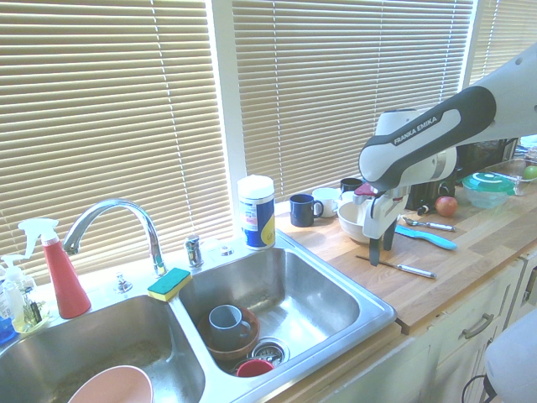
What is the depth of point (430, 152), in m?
0.490
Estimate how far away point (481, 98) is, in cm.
42.0
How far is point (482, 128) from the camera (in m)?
0.430
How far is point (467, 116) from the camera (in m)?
0.432
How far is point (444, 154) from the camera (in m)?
0.588
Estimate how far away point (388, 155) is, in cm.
55.3
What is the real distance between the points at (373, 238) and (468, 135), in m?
0.346
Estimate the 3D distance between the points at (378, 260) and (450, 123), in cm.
39.6
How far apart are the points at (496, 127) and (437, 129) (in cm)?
7.0
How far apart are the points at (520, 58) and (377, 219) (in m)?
0.359
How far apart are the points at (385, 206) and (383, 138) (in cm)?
17.7
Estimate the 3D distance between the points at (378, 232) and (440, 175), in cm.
16.5
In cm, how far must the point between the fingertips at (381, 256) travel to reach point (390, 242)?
4.7
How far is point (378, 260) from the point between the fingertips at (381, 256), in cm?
5.4
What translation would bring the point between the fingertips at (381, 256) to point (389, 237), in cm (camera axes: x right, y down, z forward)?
2.5, -4.6, 1.3
